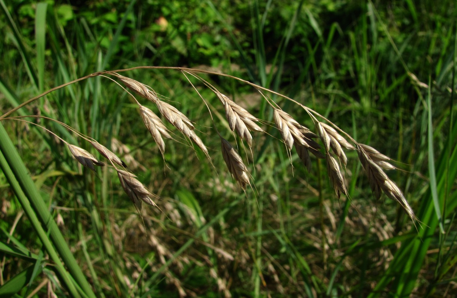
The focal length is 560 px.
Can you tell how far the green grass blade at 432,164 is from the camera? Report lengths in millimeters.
194 mm
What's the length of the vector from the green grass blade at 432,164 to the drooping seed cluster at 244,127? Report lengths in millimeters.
83 mm
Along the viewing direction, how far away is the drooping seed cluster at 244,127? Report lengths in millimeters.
145 mm
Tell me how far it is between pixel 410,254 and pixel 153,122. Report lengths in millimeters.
118 mm
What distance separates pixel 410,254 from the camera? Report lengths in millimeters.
213 mm
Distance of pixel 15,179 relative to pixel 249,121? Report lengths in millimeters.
67 mm
